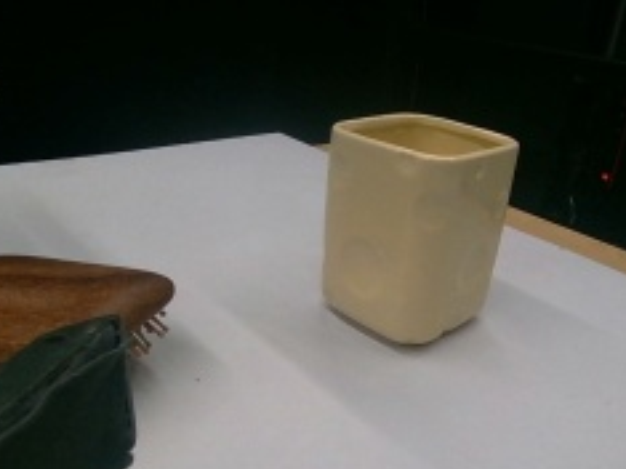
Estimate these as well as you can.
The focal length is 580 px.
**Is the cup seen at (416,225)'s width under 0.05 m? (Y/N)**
N

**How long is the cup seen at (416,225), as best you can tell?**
Approximately 0.136 m

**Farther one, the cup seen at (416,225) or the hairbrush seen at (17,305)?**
The cup

